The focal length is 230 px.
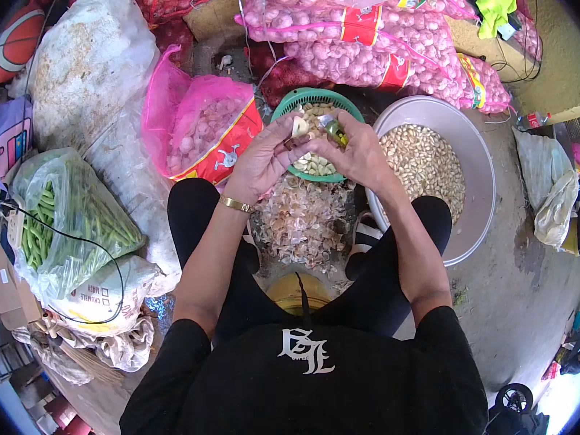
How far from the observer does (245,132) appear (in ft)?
1.61

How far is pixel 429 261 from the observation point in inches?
11.40

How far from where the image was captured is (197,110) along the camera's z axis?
50.4cm

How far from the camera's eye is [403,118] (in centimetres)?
72.2

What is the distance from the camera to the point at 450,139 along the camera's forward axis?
2.341 ft

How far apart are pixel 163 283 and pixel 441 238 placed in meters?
0.76

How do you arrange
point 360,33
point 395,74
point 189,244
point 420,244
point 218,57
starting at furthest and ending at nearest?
point 218,57, point 395,74, point 360,33, point 189,244, point 420,244

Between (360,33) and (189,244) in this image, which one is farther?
(360,33)

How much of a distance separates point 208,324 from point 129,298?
276 millimetres

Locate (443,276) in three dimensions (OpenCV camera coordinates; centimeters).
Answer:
(24.5, 9.4, 28.7)

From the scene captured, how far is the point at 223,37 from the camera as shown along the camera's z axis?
66.8 cm

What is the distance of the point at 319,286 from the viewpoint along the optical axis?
2.485 feet

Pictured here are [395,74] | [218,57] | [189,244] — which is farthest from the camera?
[218,57]

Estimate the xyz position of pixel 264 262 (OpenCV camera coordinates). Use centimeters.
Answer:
(-9.1, 16.4, 80.7)

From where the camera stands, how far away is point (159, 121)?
44.8 centimetres

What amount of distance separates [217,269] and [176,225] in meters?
0.12

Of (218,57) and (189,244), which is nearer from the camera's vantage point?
(189,244)

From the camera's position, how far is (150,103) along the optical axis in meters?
0.42

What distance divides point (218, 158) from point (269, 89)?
0.39 m

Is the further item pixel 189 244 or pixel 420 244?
pixel 189 244

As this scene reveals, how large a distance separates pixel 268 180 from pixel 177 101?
38.1cm

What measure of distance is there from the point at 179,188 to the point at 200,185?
40mm

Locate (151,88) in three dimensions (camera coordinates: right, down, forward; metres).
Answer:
(-0.341, -0.318, 0.405)
